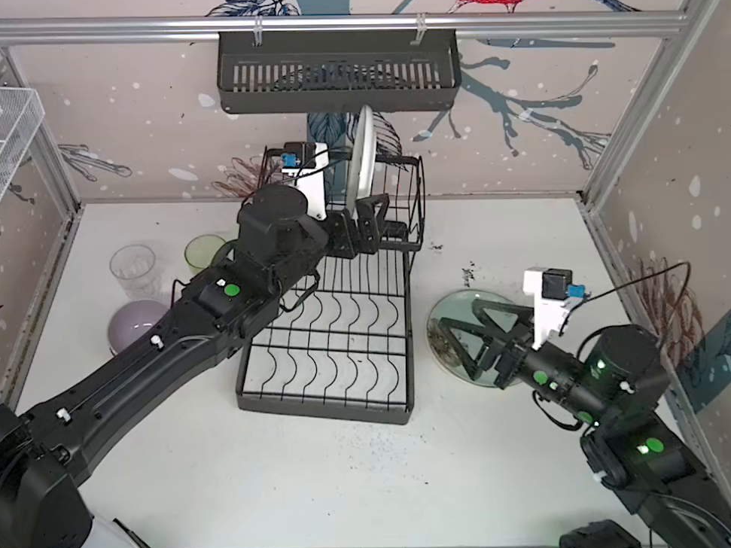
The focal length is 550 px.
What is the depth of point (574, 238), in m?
1.172
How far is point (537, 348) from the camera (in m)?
0.636
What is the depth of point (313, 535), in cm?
80.2
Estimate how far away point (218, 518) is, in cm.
81.5
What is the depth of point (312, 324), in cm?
99.8
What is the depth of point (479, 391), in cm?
91.9
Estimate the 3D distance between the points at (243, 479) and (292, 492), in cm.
8.6
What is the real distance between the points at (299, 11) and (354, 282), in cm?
50.4
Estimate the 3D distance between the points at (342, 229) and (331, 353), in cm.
38.5
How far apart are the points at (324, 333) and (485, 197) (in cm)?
55.1
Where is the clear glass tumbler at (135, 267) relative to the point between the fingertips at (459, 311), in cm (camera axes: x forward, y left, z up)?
36.8, 53.5, 4.2
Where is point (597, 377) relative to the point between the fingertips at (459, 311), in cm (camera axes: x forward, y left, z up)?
-15.0, -9.9, -5.0
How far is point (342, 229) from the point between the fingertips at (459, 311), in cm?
20.2
